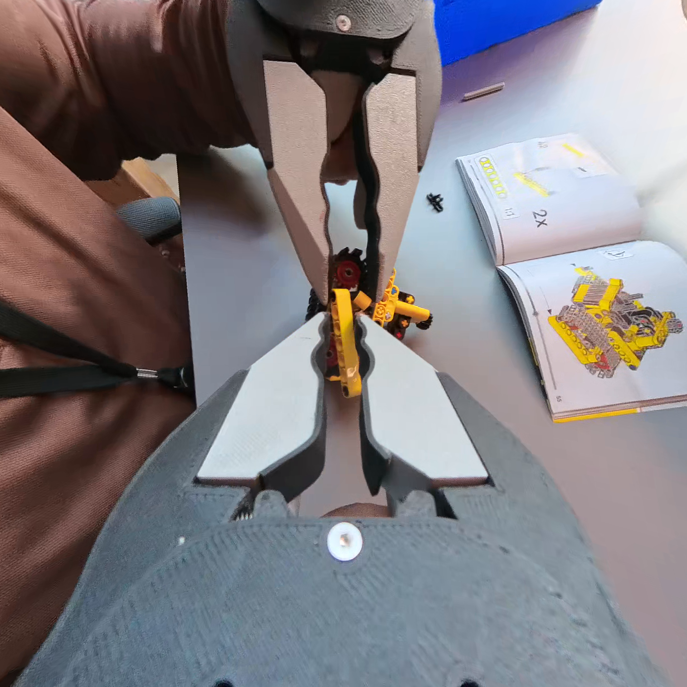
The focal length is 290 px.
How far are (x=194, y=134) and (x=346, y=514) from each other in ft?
1.141

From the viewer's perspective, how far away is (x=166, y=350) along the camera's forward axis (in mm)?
247

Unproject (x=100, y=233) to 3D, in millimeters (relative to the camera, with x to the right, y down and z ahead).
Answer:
(-189, -86, 225)

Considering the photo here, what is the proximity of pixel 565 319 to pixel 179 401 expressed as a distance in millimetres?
298

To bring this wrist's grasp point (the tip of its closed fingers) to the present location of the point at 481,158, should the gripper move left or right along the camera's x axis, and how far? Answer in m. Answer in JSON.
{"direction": "right", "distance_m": 0.123}

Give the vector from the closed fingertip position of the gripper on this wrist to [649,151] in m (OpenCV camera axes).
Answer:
(0.253, -0.144, 0.085)

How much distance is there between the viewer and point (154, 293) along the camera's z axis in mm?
251

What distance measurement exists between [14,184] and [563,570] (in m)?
0.312

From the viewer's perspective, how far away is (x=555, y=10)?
297mm

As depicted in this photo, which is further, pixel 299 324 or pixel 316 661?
pixel 299 324

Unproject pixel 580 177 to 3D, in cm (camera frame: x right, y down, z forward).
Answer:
(18.5, -13.0, 22.5)

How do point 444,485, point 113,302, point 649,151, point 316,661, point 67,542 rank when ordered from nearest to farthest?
point 316,661 → point 444,485 → point 67,542 → point 113,302 → point 649,151

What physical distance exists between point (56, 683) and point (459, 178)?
330mm

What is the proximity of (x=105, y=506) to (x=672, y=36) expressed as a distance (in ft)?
2.025

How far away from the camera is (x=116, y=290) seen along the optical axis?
0.221 meters

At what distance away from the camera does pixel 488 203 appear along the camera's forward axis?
231 millimetres

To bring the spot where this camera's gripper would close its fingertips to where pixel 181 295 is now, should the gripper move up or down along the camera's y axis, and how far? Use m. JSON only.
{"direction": "up", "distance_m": 0.032}

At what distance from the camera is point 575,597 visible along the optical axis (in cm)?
4.7

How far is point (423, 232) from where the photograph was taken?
0.249 metres

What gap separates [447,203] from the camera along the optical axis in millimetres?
255

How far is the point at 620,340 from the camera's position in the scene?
0.597 feet

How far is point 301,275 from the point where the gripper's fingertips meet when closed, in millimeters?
118

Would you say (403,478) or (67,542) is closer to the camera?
(403,478)

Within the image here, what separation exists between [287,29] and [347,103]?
39 mm

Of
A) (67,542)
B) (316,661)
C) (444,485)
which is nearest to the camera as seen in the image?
(316,661)

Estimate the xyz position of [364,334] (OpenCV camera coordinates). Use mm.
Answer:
(9, -4, 117)

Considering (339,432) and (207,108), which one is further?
(207,108)
